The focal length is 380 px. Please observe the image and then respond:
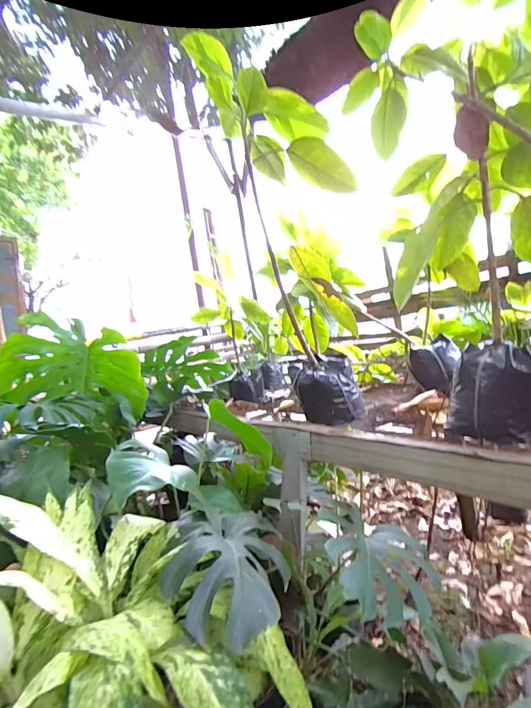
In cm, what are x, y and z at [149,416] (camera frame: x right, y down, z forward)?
(-49.8, 27.1, 162.3)

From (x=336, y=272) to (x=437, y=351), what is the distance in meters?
0.58

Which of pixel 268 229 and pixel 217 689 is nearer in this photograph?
pixel 217 689

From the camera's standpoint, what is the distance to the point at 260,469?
4.263ft

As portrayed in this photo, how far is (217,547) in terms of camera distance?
73.4 centimetres

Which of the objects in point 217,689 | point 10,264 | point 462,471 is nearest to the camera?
point 217,689

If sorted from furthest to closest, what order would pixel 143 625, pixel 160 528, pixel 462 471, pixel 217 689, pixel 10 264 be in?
pixel 10 264
pixel 160 528
pixel 462 471
pixel 143 625
pixel 217 689

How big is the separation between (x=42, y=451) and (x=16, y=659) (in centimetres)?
41.1

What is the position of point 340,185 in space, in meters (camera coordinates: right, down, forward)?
(0.166, -0.373, 0.835)

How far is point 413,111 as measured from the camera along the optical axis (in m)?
1.34

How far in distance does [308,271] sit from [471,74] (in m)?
0.54

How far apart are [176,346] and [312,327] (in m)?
0.69

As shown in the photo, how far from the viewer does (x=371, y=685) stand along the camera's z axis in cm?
77.5

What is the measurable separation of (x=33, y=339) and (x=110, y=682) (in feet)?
4.80

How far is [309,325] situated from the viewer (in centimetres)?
188.9

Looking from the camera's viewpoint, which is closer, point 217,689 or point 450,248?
point 217,689

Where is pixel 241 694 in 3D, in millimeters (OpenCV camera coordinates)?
(-37, 516, 570)

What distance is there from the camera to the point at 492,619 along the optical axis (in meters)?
1.19

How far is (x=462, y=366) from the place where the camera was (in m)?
0.83

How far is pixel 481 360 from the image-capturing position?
0.80m

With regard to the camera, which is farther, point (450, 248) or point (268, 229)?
point (268, 229)

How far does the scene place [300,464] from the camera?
103.2 cm

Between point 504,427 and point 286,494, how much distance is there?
0.57 meters
